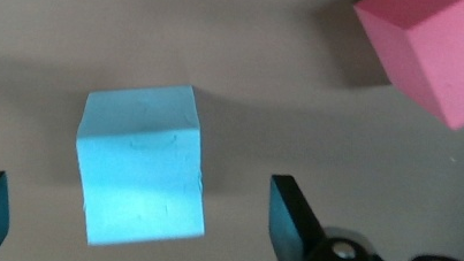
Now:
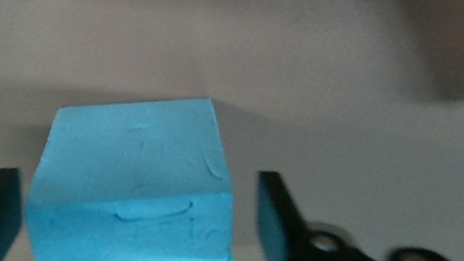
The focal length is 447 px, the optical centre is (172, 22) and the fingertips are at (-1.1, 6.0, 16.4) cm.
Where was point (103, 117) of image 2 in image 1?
[119, 97]
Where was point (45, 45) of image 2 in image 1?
[82, 50]
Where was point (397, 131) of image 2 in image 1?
[320, 109]
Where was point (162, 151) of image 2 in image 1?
[159, 111]
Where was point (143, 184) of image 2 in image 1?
[147, 127]
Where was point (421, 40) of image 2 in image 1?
[330, 45]
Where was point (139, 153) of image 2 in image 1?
[144, 113]
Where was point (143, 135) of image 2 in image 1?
[146, 104]
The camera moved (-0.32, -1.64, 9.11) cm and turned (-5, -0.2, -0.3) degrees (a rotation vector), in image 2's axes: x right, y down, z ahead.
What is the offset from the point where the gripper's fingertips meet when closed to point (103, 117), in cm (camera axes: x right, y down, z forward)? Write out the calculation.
In image 1: (119, 97)
Lens distortion: small
Corrected for the turn = (119, 97) rotated by (5, 0.2, 0.3) degrees = (121, 57)
Disparity in y = 57 - 117 = -60 px
Pixels from centre = 57 - 22 = 35 px
Depth = (focal length · move down - pixels from centre · move ahead) / disparity = (447 · (-1.64) - 35 · 9.11) / (-60) = (-733.08 - 318.85) / (-60) = -1051.93 / (-60) = 17.5 cm
Right of the camera = (x - centre x) · depth / focal length = (103 - 172) · 17.5 / 447 = -2.7 cm
Down from the camera = (y - centre y) · depth / focal length = (117 - 22) · 17.5 / 447 = 3.7 cm
From the fingertips = (right, down, depth) - fingertips = (-2.7, 3.7, 17.5) - (-1.1, 6.0, 16.4) = (-1.6, -2.3, 1.1) cm
Is that point where the fingertips would close? no
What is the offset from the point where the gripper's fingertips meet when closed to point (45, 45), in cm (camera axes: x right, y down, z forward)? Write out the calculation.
In image 1: (82, 50)
Lens distortion: small
Corrected for the turn = (82, 50) rotated by (5, 0.2, 0.3) degrees = (84, 10)
Disparity in x = 84 - 45 = 39 px
Pixels from centre = 84 - 172 = -88 px
Depth = (focal length · move right - pixels from centre · move ahead) / disparity = (447 · (-0.32) - (-88) · 9.11) / 39 = (-143.04 - (-801.68)) / 39 = 658.64 / 39 = 16.9 cm
Right of the camera = (x - centre x) · depth / focal length = (45 - 172) · 16.9 / 447 = -4.8 cm
Down from the camera = (y - centre y) · depth / focal length = (45 - 22) · 16.9 / 447 = 0.9 cm
From the fingertips = (right, down, depth) - fingertips = (-4.8, 0.9, 16.9) - (-1.1, 6.0, 16.4) = (-3.7, -5.1, 0.5) cm
Is that point where the fingertips would close? no
